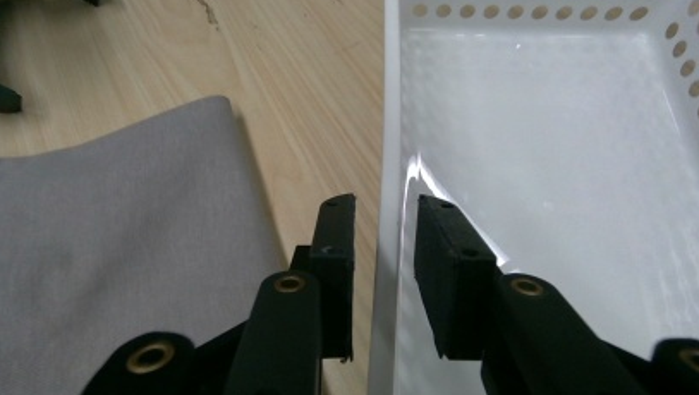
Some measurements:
Measured from the camera, is the point at (677, 320) farther than the basket at (534, 146)?
A: No
B: Yes
A: No

For this image, determine the depth of the point at (136, 164).
A: 3 in
B: 7 in
B: 7 in

Which of the point at (150, 323) and the point at (531, 145) is the camera farther from?
A: the point at (150, 323)
B: the point at (531, 145)
B: the point at (531, 145)

